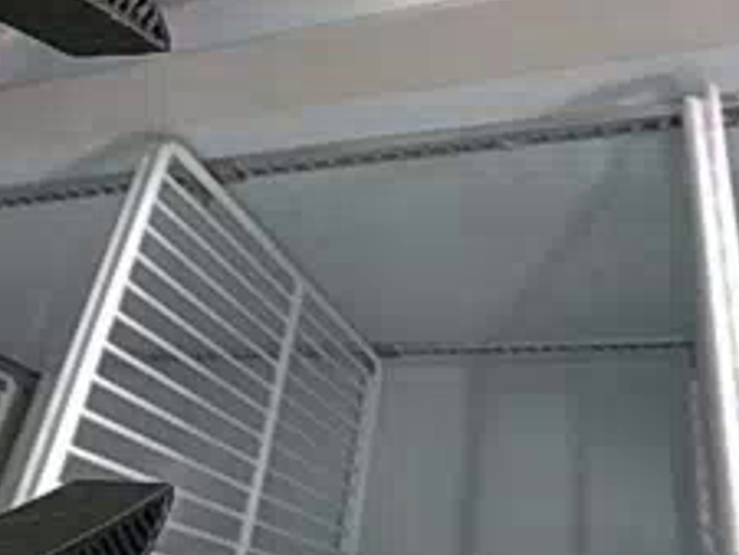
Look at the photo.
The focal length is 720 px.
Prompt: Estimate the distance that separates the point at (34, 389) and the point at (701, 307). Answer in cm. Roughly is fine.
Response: Close to 80 cm.

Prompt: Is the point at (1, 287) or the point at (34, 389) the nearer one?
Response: the point at (1, 287)

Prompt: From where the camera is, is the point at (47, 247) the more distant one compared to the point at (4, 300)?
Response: No.

